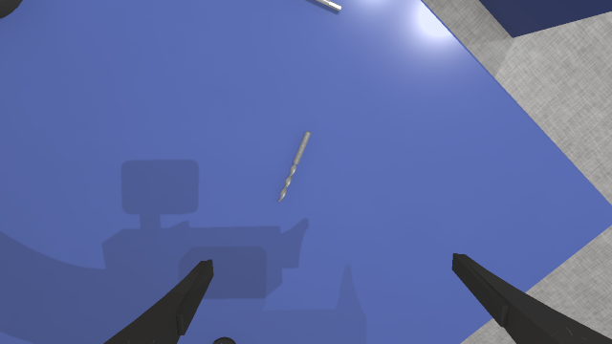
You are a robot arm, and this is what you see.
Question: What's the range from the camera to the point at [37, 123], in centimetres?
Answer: 30.8 cm

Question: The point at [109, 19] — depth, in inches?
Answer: 11.2 in

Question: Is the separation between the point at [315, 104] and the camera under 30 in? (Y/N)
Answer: Y

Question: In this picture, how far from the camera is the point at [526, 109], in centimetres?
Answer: 97.5 cm

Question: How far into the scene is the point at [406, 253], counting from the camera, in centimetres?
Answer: 32.1 cm

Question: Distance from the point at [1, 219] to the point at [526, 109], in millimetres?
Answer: 1126 mm

